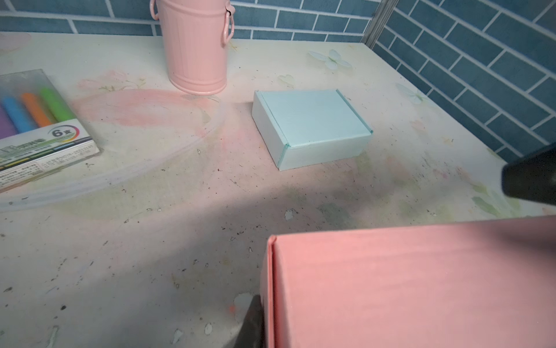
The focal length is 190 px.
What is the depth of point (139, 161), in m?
0.227
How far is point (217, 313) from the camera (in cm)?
16.8
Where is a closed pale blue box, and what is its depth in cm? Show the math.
Pixel: (310, 126)
Endpoints: (305, 90), (320, 163)
Size in the image = √((320 - 305)² + (163 - 90)²) = 75 px
Physical size ≈ 11.3 cm
Distance from the camera = focal length × physical size / size in the image = 190 × 11.3 / 75 = 28.6 cm
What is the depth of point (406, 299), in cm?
6.4
